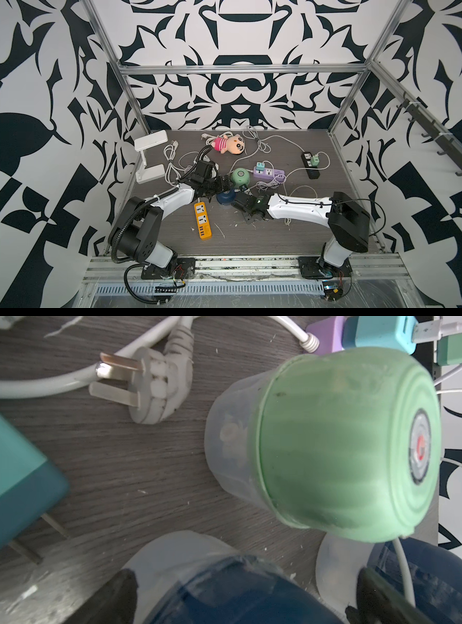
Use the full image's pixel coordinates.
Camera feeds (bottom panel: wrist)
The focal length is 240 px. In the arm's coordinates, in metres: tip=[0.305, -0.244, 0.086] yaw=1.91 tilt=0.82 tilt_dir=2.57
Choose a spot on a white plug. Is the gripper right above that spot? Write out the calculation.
White plug: at (146, 387)
Spot straight below the gripper: (170, 537)
Offset right in the image ≈ -0.023 m
Offset up in the image ≈ 0.075 m
Image right, in the arm's axes = (cos(yaw), sin(yaw)) = (cos(1.91), sin(1.91)) = (-0.333, 0.943)
Image up, in the arm's axes = (-sin(yaw), cos(yaw)) = (-0.943, -0.333)
Move = offset right * image right + offset up * image up = -0.023 * (-0.333, 0.943) + 0.075 * (-0.943, -0.333) = (-0.063, -0.047) m
Goal = tip + move = (0.305, -0.244) + (-0.063, -0.047) = (0.242, -0.291) m
Distance to move = sqrt((-0.063)^2 + (-0.047)^2) = 0.079 m
Lined up (within 0.02 m)? 0.079 >= 0.02, so no
